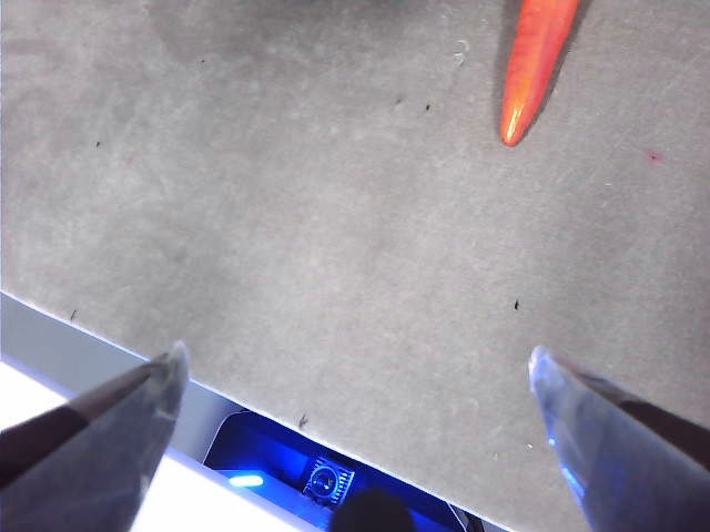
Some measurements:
The z-distance from the camera to pixel (618,213) is 12.8 inches.
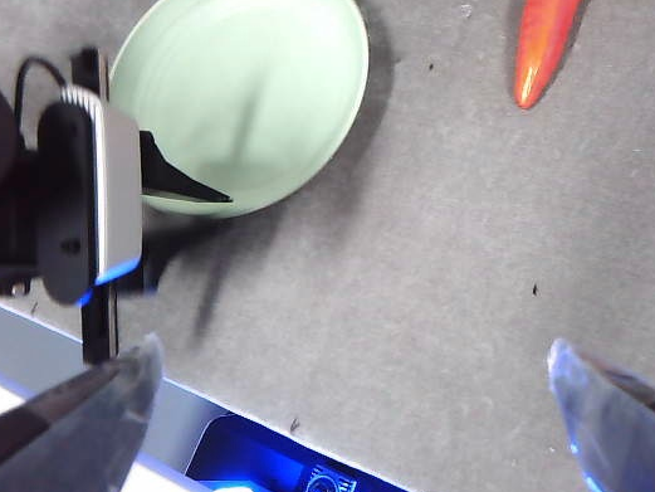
The z-distance from the camera to pixel (570,32) is 13.6 inches.
